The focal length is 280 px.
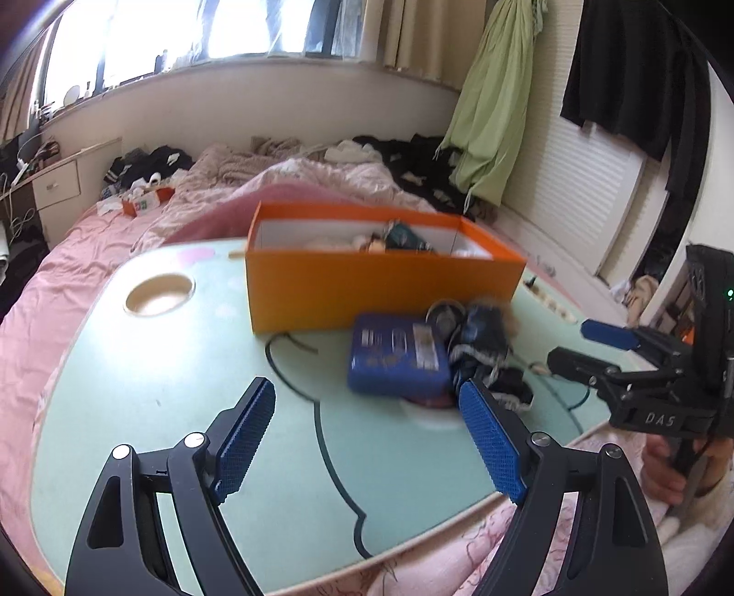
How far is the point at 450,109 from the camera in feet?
3.907

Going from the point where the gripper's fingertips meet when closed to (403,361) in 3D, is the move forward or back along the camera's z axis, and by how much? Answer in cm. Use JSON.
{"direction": "forward", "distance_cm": 4.1}

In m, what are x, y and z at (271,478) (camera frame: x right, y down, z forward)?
(-0.047, 0.085, 0.117)

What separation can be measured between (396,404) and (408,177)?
1.239m

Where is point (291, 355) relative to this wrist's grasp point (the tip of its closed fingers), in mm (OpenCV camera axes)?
(-51, -1, 60)

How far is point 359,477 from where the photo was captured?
126 millimetres

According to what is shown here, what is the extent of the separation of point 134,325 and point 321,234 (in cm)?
20.8

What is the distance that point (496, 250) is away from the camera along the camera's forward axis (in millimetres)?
272

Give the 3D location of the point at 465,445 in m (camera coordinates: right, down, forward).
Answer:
(0.060, 0.083, 0.147)

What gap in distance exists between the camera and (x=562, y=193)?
0.759 m

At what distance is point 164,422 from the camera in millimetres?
125

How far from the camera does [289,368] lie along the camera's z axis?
181 mm

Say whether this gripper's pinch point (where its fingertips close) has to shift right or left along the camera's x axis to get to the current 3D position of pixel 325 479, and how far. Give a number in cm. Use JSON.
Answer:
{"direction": "left", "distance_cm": 2.0}

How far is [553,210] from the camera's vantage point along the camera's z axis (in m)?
0.813

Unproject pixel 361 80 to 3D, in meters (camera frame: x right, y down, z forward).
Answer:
(-0.019, -1.097, 1.035)

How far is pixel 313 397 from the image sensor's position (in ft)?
0.540

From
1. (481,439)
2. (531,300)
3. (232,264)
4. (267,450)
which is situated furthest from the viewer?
(531,300)

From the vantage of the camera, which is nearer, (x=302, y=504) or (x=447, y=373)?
(x=302, y=504)

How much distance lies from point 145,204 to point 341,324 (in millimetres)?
1064

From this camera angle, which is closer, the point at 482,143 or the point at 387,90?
the point at 482,143

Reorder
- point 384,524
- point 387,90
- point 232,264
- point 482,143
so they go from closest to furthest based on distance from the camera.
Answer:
1. point 384,524
2. point 232,264
3. point 482,143
4. point 387,90

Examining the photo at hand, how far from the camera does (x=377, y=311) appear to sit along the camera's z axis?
217 mm

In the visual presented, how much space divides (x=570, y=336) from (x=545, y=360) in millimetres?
80

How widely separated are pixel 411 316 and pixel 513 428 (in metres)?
0.146

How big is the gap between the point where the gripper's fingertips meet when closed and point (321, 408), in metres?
0.046

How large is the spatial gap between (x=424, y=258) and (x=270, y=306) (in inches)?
4.48
